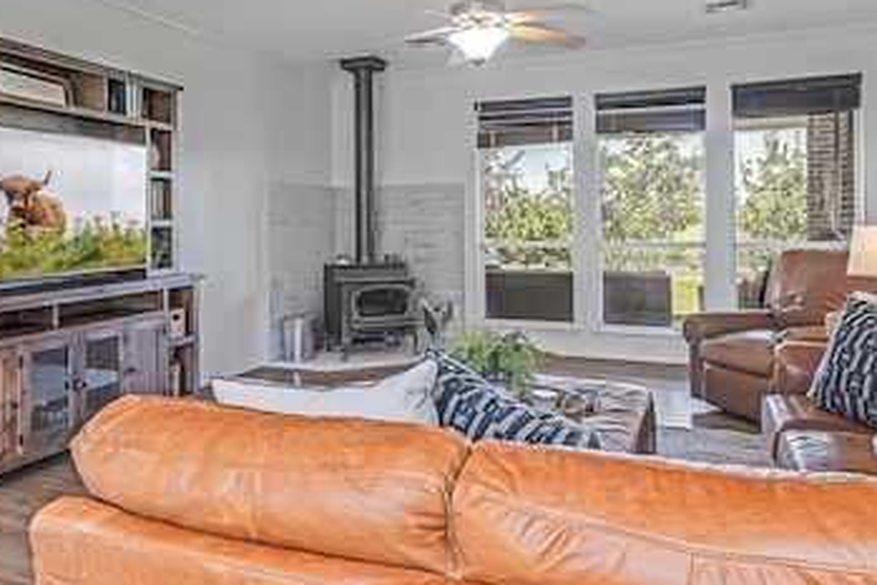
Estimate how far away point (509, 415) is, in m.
1.59
